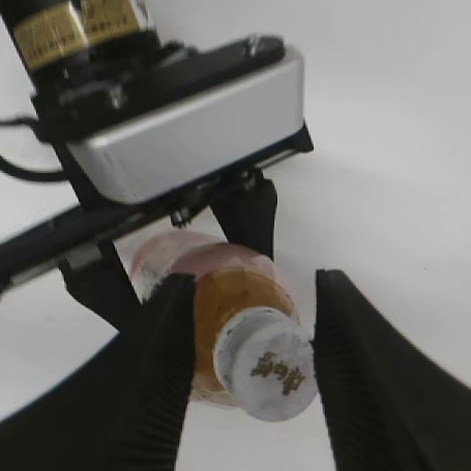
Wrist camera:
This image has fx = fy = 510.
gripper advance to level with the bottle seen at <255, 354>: 1.3 centimeters
